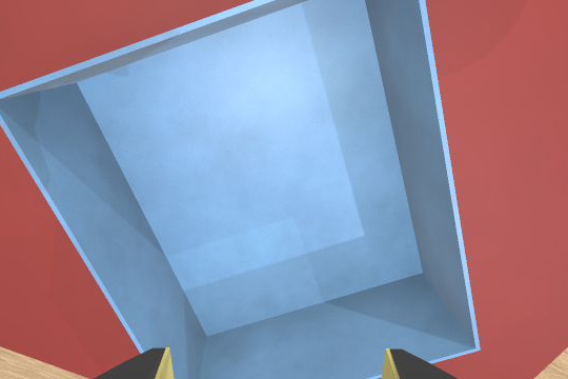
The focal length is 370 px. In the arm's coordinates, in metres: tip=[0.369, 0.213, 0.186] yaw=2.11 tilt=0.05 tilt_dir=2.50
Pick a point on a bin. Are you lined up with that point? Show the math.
Bin: at (261, 188)
Spot straight below the gripper: (268, 190)
Gap right in the image ≈ -0.004 m
Gap up in the image ≈ 0.001 m
Image right, in the arm's axes = (cos(yaw), sin(yaw)) = (cos(2.11), sin(2.11)) = (-0.513, 0.858)
Image up, in the arm's axes = (-sin(yaw), cos(yaw)) = (-0.858, -0.513)
Move = gap right × image right + gap up × image up = -0.004 × (-0.513, 0.858) + 0.001 × (-0.858, -0.513) = (0.001, -0.004) m
New position = tip + move = (0.369, 0.213) + (0.001, -0.004) = (0.370, 0.209) m
Distance to move = √(0.001² + (-0.004)²) = 0.004 m
Lined up (within 0.02 m)? 0.004 < 0.02, so yes
